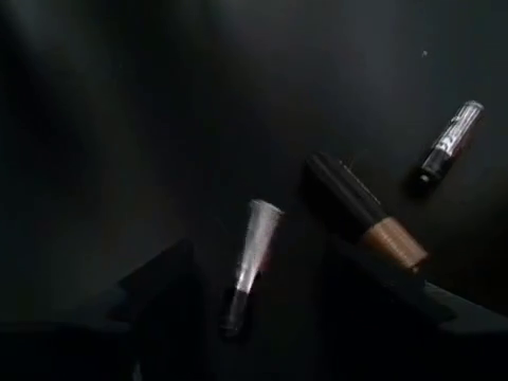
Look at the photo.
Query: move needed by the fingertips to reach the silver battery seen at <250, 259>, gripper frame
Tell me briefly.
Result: 0.1 centimeters to the left, 0.8 centimeters down and 0.7 centimeters forward, relative to the hand.
